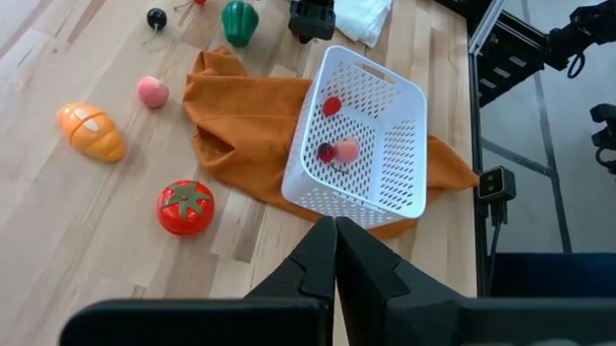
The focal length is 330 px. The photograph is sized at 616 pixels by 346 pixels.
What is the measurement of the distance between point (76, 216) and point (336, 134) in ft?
1.027

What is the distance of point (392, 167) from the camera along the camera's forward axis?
0.435 metres

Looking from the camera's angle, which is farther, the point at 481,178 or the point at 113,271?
the point at 481,178

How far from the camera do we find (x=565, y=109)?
8.283ft

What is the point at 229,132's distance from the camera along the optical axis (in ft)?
1.186

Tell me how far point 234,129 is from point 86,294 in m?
0.210

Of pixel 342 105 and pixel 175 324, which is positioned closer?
pixel 175 324

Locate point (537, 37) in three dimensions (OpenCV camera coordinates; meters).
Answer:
(0.545, -0.324, 0.774)

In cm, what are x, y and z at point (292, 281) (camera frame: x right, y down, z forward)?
(-0.3, 2.1, 6.4)

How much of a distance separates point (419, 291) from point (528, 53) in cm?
91.3

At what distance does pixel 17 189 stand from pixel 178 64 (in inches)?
8.53

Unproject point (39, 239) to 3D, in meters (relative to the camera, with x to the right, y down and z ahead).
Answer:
(-0.243, 0.061, 0.295)

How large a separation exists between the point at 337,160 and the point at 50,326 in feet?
1.111

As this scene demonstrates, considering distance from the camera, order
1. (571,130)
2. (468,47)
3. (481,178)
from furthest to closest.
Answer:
(571,130) > (468,47) > (481,178)

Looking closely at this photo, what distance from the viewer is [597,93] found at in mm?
2814

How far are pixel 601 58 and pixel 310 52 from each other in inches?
154.20

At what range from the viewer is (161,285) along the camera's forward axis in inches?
12.51

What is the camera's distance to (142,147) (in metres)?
0.360

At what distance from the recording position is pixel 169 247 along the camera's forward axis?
0.333 metres

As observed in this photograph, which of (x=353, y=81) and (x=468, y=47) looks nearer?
(x=353, y=81)

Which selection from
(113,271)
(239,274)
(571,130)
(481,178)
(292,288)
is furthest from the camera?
(571,130)

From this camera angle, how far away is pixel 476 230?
1.625ft

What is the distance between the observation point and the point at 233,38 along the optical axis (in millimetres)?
444
